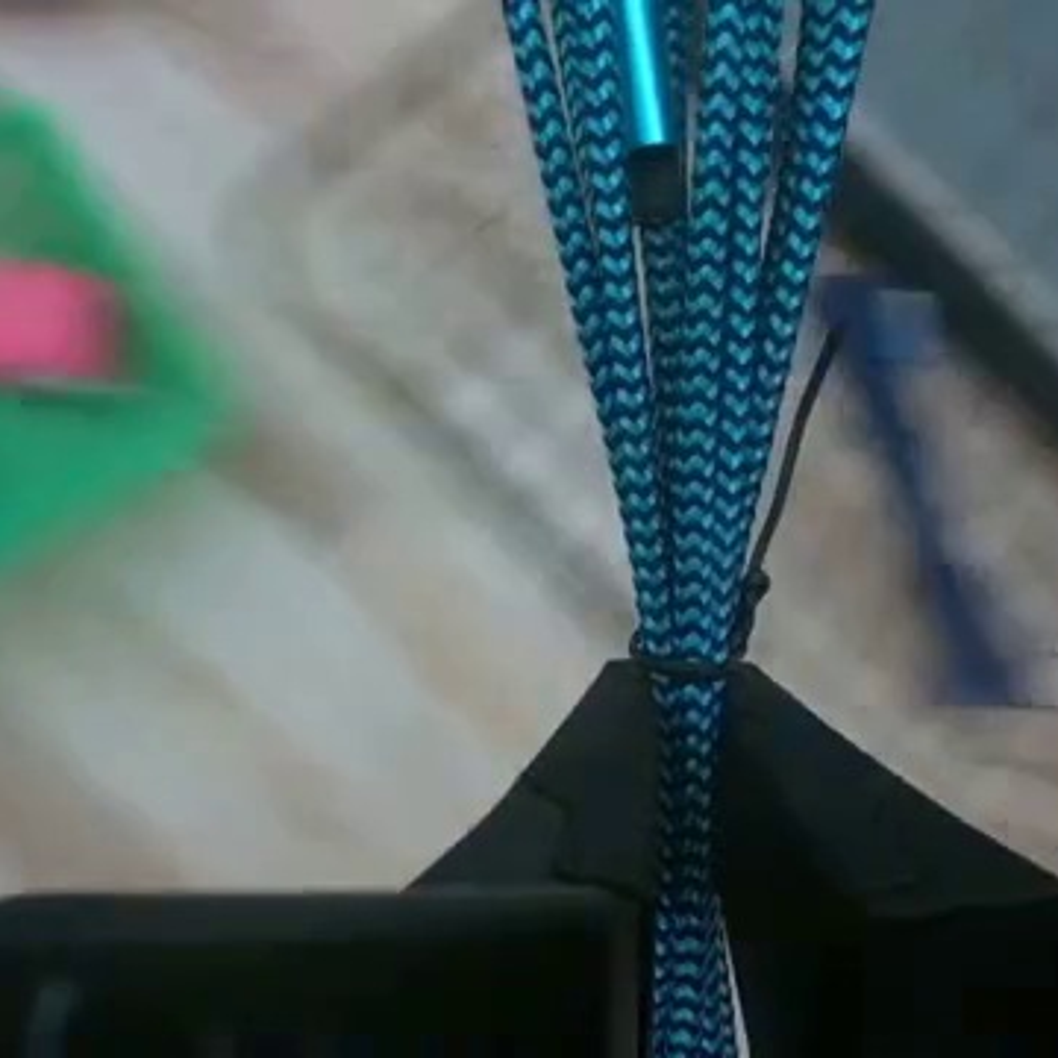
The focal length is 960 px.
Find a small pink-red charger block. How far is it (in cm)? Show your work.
Pixel: (27, 333)
Edges: (25, 385), (33, 262)
Size in the image = sqrt((33 - 25)^2 + (385 - 262)^2) = 123 px
Real size ≈ 3.8 cm
Distance = focal length * real size / size in the image = 960 * 3.8 / 123 = 29.7 cm
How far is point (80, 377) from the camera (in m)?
0.285
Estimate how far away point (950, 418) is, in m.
0.358
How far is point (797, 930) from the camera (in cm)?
6.9
